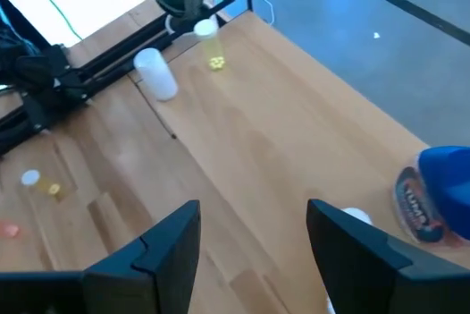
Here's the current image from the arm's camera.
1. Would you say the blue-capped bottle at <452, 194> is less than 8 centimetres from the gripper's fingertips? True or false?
false
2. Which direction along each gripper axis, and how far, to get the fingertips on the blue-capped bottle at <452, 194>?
right: 13.5 centimetres; down: 3.1 centimetres; forward: 7.3 centimetres
